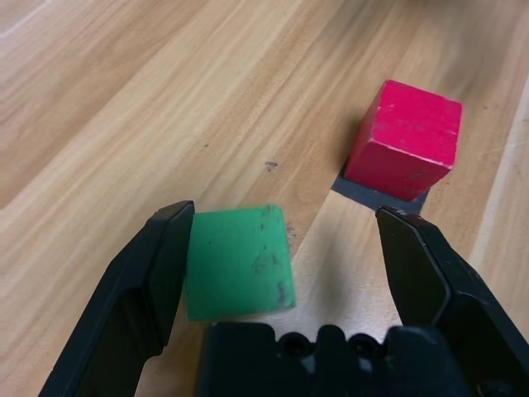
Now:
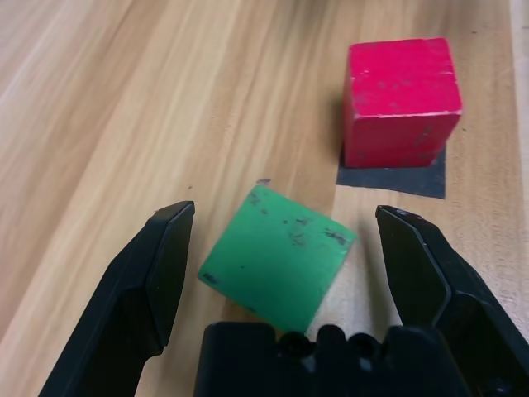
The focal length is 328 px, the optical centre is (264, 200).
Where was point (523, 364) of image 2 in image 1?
on the gripper
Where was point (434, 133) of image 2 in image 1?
[424, 177]
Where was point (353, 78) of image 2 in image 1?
[379, 108]
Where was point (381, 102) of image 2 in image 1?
[394, 136]
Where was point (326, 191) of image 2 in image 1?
[320, 191]
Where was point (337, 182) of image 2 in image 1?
[332, 187]
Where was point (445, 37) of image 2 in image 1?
[462, 103]
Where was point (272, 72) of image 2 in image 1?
[310, 74]
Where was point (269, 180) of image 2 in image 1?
[276, 165]
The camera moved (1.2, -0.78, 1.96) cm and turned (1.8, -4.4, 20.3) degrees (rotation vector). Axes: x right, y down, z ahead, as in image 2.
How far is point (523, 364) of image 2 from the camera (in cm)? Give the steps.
Match in image 1: it moves with the camera, so can't triangulate
Estimated depth ≈ 6.2 cm
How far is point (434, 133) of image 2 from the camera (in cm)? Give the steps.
Match in image 1: (424, 177)
Lens distortion: small
Without the rotation = (424, 177) rotated by (-1.8, 4.4, -20.3) degrees = (438, 126)
Disparity in y = 126 - 133 = -7 px, too small to triangulate
Estimated depth ≈ 13.2 cm
